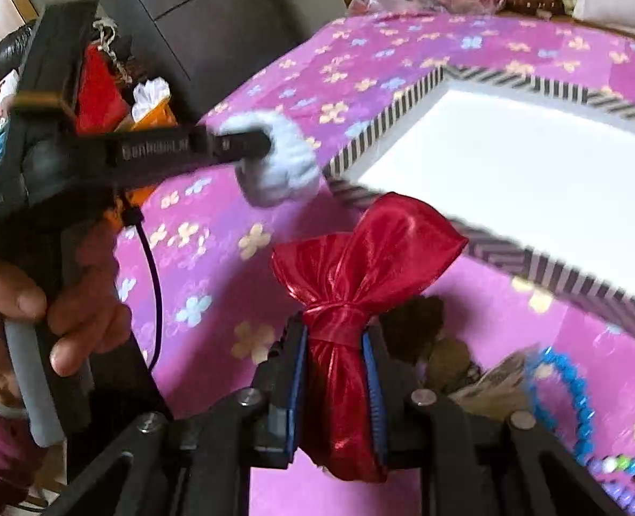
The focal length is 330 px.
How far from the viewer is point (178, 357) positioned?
26.8cm

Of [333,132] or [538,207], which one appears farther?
[333,132]

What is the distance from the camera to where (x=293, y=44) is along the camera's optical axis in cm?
130.9

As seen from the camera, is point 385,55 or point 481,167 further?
point 385,55

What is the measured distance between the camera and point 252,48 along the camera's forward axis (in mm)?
1188

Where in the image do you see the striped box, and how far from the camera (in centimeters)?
(505,253), 17.6 centimeters

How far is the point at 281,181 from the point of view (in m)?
0.201

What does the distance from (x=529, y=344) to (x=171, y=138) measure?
0.703ft

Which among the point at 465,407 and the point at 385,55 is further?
the point at 385,55

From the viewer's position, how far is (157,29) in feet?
2.902

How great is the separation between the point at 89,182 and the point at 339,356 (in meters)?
0.108

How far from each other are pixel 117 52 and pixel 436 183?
3.852ft

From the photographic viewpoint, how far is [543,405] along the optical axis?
0.136 meters

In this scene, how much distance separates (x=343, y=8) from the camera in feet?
4.086

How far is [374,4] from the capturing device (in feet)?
2.277

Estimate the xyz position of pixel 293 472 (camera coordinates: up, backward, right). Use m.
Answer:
(-0.134, -0.172, -0.016)

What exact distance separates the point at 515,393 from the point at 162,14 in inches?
54.66

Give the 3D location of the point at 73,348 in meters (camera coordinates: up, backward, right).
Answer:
(-0.044, -0.120, -0.117)

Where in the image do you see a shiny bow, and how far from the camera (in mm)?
(345, 280), 124 mm
